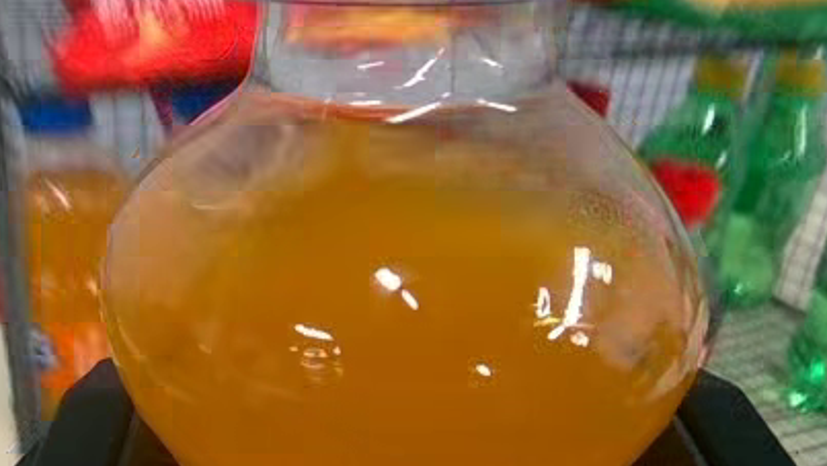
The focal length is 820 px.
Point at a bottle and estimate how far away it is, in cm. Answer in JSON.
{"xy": [407, 311], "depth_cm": 6.4}
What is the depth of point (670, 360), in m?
0.069
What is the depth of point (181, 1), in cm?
18.3
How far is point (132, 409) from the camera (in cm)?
7.7
